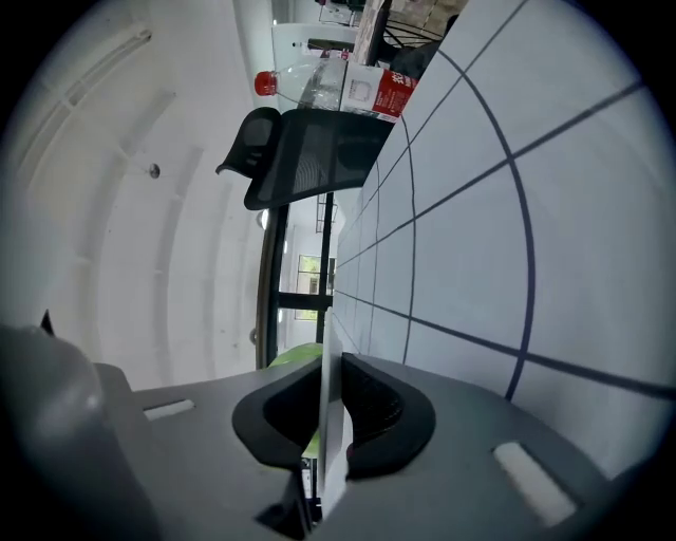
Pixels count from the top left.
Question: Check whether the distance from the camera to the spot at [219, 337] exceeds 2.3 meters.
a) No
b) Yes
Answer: b

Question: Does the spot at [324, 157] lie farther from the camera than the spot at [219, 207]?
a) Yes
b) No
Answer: b

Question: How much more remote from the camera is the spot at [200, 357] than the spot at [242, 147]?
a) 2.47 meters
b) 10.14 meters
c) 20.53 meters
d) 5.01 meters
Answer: a

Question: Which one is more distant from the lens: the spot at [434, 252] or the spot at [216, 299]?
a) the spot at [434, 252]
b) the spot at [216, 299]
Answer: b

